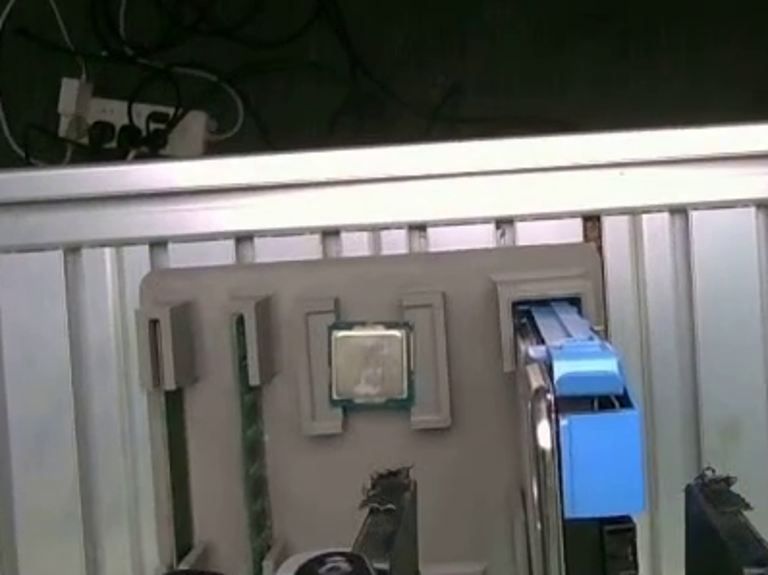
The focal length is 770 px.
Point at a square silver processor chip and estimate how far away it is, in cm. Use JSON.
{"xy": [369, 354], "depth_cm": 32.7}
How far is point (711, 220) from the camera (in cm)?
34.7
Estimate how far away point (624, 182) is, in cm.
34.8
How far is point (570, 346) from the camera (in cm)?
20.2
